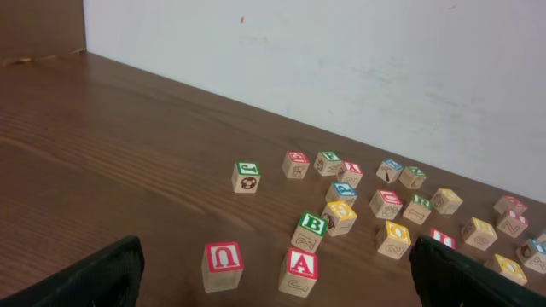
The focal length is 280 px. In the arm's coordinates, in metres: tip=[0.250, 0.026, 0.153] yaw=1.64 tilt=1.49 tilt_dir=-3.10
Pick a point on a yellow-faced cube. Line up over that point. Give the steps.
Yellow-faced cube: pixel (479, 233)
Spot straight below the gripper: below the picture
Offset right in the picture: about 0.347 m
Offset up in the picture: about 0.217 m
Picture right, in the arm's axes = (cos(yaw), sin(yaw)) = (cos(1.64), sin(1.64)) = (-0.069, 0.998)
Picture up, in the arm's axes = (-sin(yaw), cos(yaw)) = (-0.998, -0.069)
Move = offset right * picture right + offset up * picture up = 0.347 * (-0.069, 0.998) + 0.217 * (-0.998, -0.069) = (-0.241, 0.331) m
Goal = tip + move = (0.250, 0.026) + (-0.241, 0.331) = (0.009, 0.357) m
Length of the move = sqrt((-0.241)^2 + 0.331^2) = 0.409 m
Lined up to begin with (within 0.02 m)? 0.409 >= 0.02, so no
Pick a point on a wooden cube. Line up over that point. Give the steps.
Wooden cube: pixel (223, 267)
Spot straight below the gripper: below the picture
Offset right in the picture: about -0.007 m
Offset up in the picture: about 0.090 m
Picture right, in the arm's axes = (cos(yaw), sin(yaw)) = (cos(1.64), sin(1.64)) = (-0.069, 0.998)
Picture up, in the arm's axes = (-sin(yaw), cos(yaw)) = (-0.998, -0.069)
Move = offset right * picture right + offset up * picture up = -0.007 * (-0.069, 0.998) + 0.090 * (-0.998, -0.069) = (-0.089, -0.013) m
Goal = tip + move = (0.250, 0.026) + (-0.089, -0.013) = (0.161, 0.013) m
Length of the move = sqrt((-0.089)^2 + (-0.013)^2) = 0.090 m
Lined up to begin with (within 0.02 m)? 0.090 >= 0.02, so no
